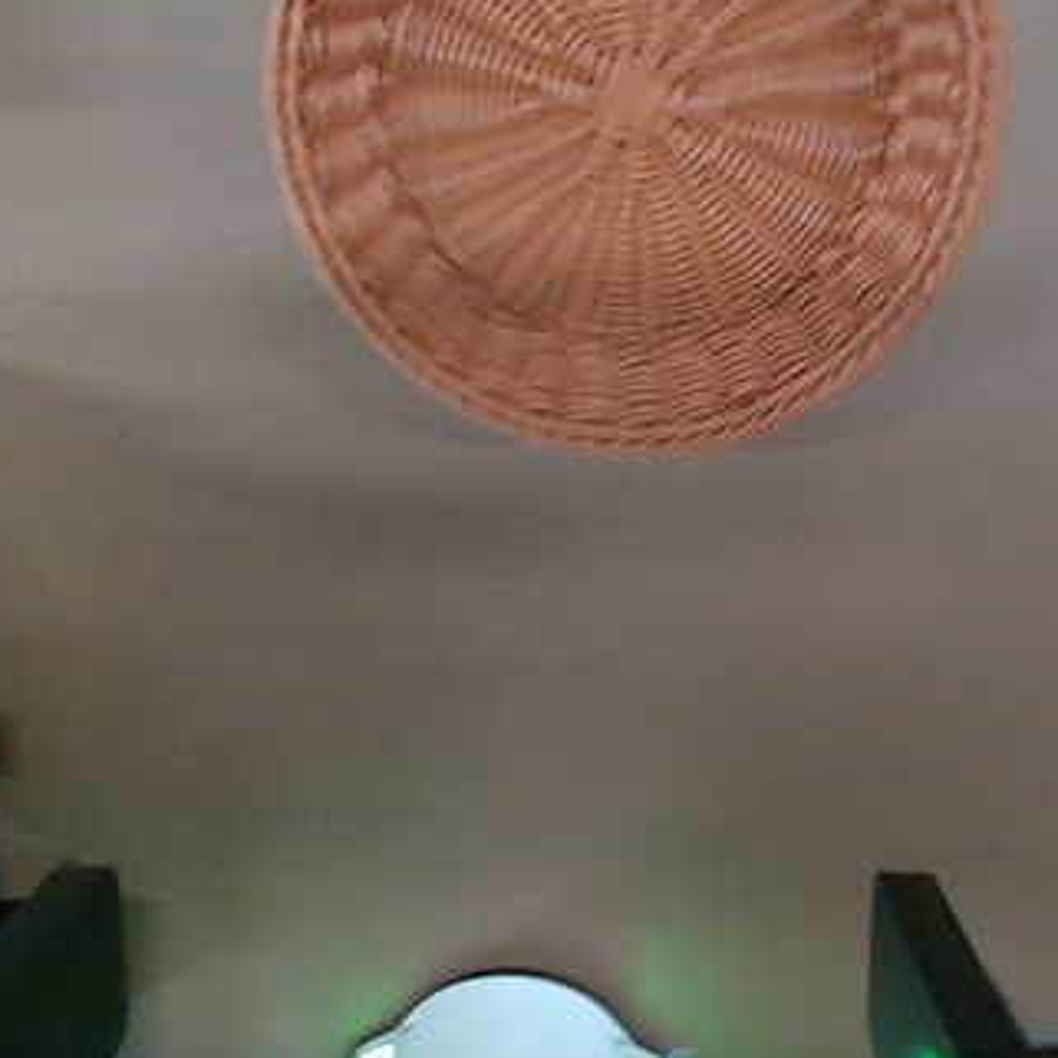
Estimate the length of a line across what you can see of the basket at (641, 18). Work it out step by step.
Real size ≈ 28.8 cm
Edges: (268, 70), (1003, 70)
Size in the image = 1003 - 268 = 735 px
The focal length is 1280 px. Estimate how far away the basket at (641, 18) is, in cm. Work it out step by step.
Depth = focal length · real size / size in the image = 1280 · 28.8 / 735 = 50.2 cm
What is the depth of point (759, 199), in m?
0.56
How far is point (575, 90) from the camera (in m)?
0.55
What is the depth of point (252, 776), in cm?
70.0
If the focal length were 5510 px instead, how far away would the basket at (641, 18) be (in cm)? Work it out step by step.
Depth = focal length · real size / size in the image = 5510 · 28.8 / 735 = 215.9 cm
